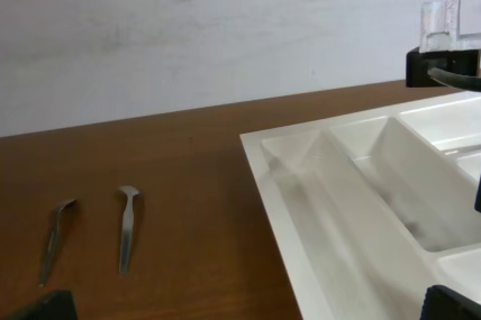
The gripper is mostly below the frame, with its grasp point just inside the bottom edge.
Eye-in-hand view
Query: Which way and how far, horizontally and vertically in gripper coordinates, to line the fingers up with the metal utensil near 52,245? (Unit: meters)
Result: 0.203 meters to the left; 0.152 meters down
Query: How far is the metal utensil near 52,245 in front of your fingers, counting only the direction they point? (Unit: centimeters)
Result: Approx. 23.0 centimeters
